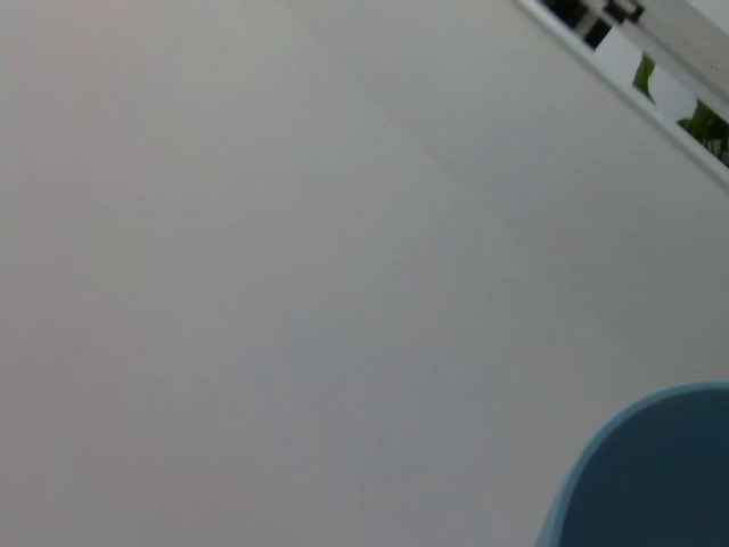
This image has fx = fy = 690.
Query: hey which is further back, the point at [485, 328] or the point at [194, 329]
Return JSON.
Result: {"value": "point at [485, 328]"}
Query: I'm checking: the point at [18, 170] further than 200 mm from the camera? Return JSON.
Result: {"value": true}
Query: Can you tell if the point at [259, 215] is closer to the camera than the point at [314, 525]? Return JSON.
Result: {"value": false}
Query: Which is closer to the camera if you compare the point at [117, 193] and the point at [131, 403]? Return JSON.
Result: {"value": "point at [131, 403]"}
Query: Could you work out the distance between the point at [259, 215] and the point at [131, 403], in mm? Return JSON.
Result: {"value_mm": 168}
